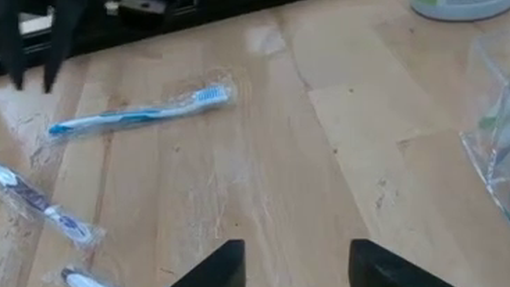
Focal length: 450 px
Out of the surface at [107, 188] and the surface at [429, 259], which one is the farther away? The surface at [107, 188]
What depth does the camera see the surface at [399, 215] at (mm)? 289 mm
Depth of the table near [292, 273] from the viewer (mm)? 270 mm
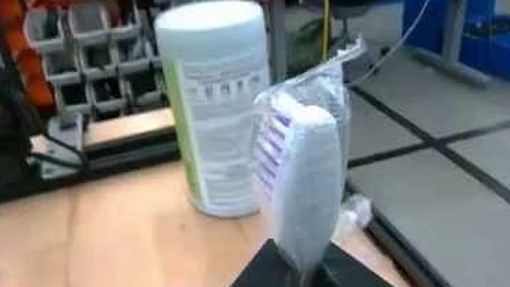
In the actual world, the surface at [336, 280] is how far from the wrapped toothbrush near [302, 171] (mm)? 22 mm
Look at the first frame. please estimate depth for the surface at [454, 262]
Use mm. 255 mm
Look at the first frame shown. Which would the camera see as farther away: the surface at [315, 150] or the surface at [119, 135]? The surface at [119, 135]
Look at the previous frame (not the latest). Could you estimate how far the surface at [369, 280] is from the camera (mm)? 89 mm
